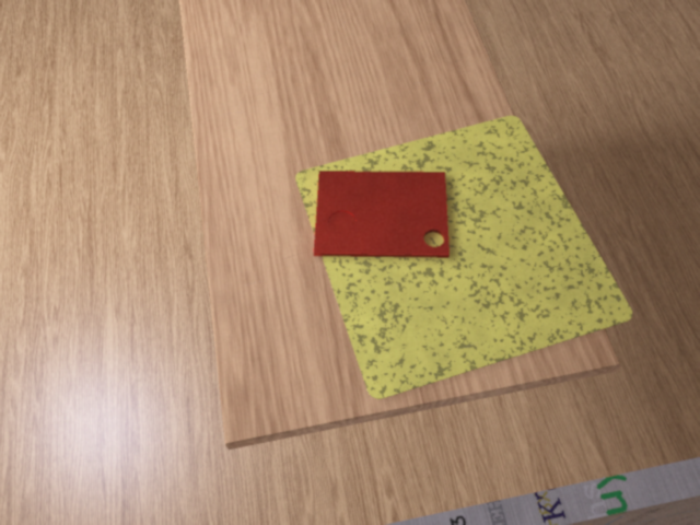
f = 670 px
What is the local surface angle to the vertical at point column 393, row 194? About 90°.
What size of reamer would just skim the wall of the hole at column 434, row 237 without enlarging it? About 3 cm.
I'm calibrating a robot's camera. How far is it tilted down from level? About 60°.
